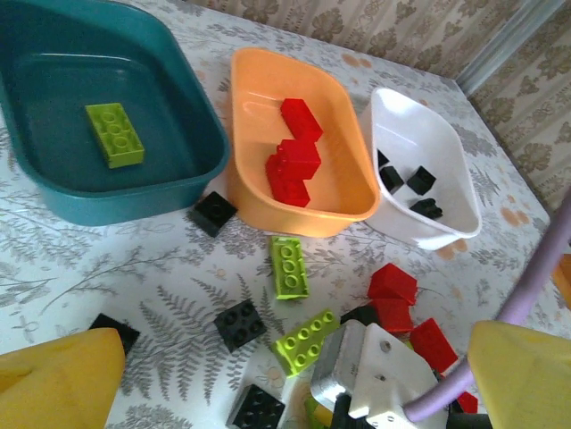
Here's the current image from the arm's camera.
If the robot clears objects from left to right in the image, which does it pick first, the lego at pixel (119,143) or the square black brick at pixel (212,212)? The lego.
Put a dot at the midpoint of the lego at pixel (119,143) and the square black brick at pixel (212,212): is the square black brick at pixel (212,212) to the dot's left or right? Right.
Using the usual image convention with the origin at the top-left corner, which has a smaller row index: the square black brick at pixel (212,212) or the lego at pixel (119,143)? The lego.
